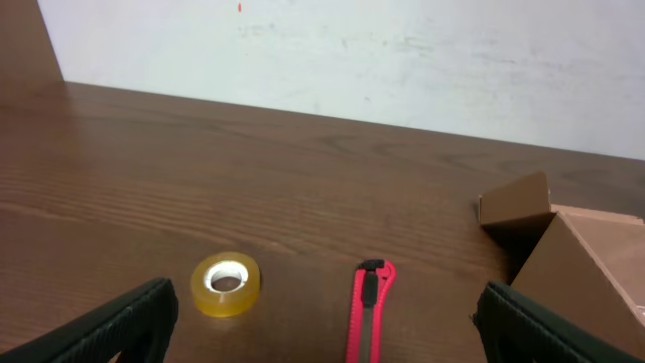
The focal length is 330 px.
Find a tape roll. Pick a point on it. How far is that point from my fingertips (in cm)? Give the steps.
Where the fingertips would meet: pixel (321, 298), depth ~ 9.5 cm
Tape roll: pixel (220, 304), depth ~ 25.8 cm
Forward = object depth - fingertip depth = 25.8 - 9.5 = 16.3 cm
Right of the fingertips ~ -8.2 cm
Down from the fingertips ~ 6.3 cm
Total distance = sqrt(forward**2 + right**2 + down**2) = sqrt(16.3**2 + (-8.2)**2 + 6.3**2) = 19.3 cm
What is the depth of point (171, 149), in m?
0.469
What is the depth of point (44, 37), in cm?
59.7
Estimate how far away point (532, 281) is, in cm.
27.2
